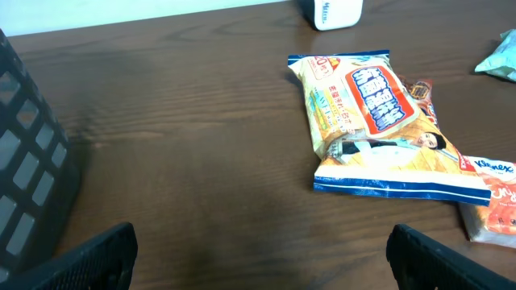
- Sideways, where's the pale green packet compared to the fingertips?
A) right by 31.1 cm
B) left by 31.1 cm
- A)
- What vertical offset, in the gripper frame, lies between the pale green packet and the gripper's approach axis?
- Up by 1.8 cm
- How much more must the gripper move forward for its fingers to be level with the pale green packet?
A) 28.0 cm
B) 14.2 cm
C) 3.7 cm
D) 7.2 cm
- A)
